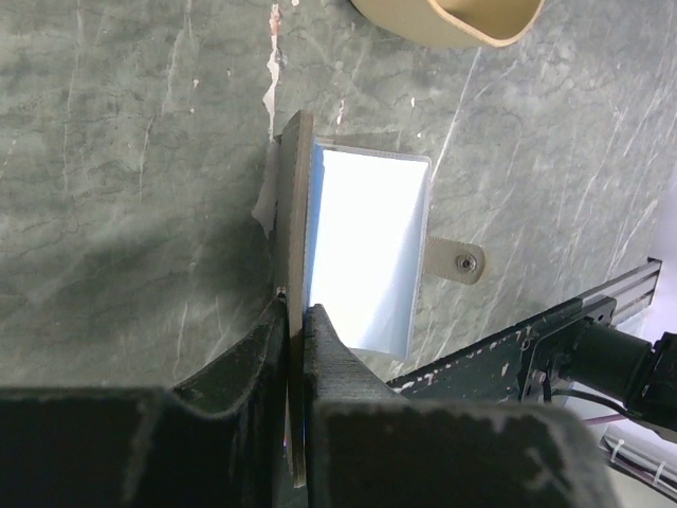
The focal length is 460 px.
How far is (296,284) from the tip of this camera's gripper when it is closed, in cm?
2.9

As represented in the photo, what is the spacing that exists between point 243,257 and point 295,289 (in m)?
0.07

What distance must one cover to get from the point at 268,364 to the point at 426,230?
0.19m

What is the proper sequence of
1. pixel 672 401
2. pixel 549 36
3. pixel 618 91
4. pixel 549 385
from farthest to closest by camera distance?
pixel 549 385
pixel 618 91
pixel 672 401
pixel 549 36

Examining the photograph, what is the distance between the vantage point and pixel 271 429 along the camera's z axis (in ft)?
0.28

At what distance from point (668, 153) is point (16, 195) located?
0.64 metres

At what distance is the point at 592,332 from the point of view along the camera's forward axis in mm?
450

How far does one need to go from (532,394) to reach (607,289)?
181 millimetres

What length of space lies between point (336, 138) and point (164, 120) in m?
0.08

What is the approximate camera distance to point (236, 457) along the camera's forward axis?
0.05 metres

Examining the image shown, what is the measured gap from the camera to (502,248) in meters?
0.34

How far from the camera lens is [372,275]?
22.2 cm

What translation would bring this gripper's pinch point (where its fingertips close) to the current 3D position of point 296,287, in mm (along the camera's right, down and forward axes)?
(2, -9, -27)

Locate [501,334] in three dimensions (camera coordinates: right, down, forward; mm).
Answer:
(133, 66, 377)

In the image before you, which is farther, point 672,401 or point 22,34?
point 672,401

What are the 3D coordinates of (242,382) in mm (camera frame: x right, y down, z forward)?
(-18, 24, 83)

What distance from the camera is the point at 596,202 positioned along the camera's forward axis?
1.420 feet

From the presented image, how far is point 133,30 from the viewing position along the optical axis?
138 mm

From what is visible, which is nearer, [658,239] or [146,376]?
[146,376]

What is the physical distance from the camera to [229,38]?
0.519 feet

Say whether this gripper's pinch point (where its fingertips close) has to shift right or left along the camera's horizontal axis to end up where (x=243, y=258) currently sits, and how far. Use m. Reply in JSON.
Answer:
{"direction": "left", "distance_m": 0.026}

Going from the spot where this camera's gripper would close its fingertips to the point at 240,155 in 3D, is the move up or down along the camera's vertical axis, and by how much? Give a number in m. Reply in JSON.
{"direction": "up", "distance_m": 0.056}

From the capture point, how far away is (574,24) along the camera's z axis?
0.32 meters

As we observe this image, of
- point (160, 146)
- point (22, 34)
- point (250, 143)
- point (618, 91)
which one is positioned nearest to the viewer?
point (22, 34)

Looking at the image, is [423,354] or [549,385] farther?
[549,385]

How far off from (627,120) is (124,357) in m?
0.47

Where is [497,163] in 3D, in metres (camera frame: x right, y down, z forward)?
(0.102, -0.058, 0.298)
